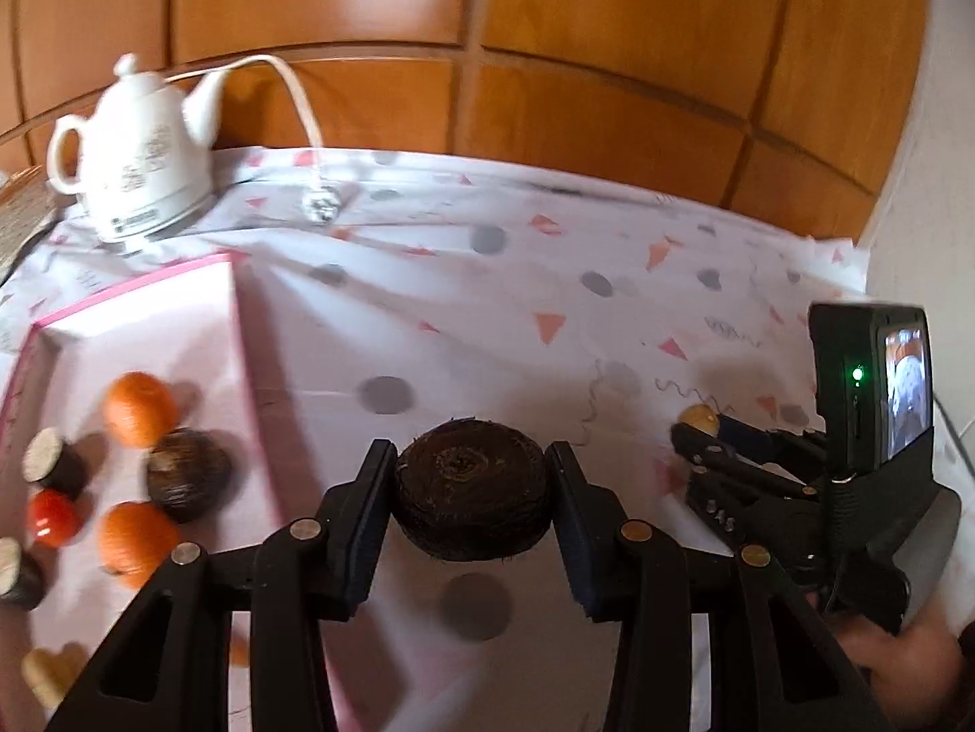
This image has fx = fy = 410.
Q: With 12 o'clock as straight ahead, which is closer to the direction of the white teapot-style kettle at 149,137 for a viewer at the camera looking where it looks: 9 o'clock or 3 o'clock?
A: 9 o'clock
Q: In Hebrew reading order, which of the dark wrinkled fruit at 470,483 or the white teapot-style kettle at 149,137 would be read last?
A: the white teapot-style kettle
